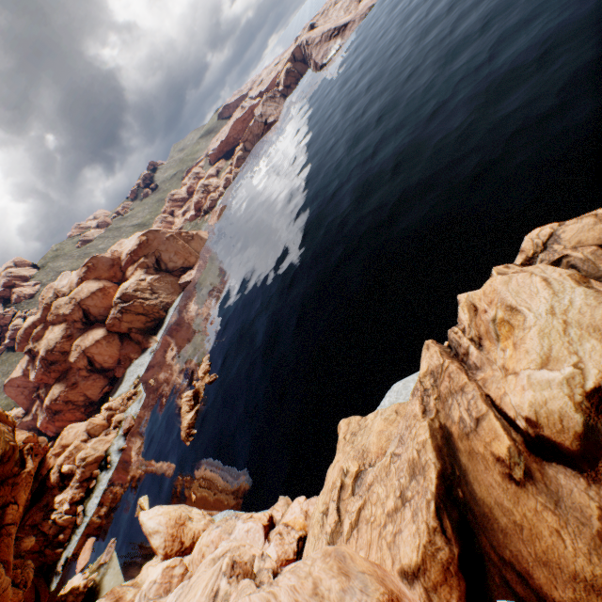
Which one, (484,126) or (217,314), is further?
(217,314)

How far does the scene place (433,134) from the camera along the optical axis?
4456 centimetres

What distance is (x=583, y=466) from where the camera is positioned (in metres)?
7.90

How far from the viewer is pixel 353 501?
17406 mm

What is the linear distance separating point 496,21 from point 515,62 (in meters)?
15.6

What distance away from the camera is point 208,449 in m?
45.9

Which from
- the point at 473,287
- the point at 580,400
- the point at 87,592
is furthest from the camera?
the point at 87,592

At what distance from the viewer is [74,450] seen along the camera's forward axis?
71.4 metres

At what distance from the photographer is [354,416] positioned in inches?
1190

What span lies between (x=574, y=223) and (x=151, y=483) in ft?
216

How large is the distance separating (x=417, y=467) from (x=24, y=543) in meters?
58.5

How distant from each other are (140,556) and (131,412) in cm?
3981

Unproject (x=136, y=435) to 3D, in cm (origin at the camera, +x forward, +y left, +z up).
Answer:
(6925, 3776, -3105)

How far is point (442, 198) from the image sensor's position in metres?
36.6

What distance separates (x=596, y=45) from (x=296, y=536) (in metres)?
56.7

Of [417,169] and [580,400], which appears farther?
[417,169]

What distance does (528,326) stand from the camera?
9.66 m

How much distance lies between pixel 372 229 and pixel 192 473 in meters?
45.4

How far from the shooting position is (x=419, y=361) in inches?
1112

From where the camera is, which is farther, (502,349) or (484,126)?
(484,126)

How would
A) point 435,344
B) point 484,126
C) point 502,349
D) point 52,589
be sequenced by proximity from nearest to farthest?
point 502,349, point 435,344, point 484,126, point 52,589

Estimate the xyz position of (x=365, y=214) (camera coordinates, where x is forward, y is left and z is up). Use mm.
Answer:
(46781, -10014, 13377)

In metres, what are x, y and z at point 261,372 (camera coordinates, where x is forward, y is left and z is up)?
(45.88, 6.09, -10.97)
